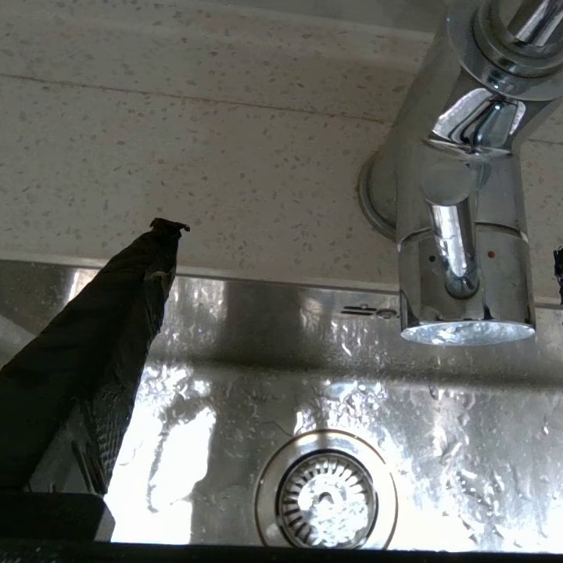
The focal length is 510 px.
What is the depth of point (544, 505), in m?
0.424
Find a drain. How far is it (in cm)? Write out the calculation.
Position in the image: (324, 507)
Edges: (257, 487), (395, 490)
Size in pixels = sqrt((395 - 257)^2 + (490 - 487)^2) = 138 px
Actual size ≈ 11.0 cm
Distance from the camera = focal length * actual size / size in pixels = 510 * 11.0 / 138 = 40.7 cm
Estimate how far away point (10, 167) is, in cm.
24.0
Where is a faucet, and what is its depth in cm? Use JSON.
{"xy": [509, 55], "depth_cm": 15.9}
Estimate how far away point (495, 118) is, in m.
0.173
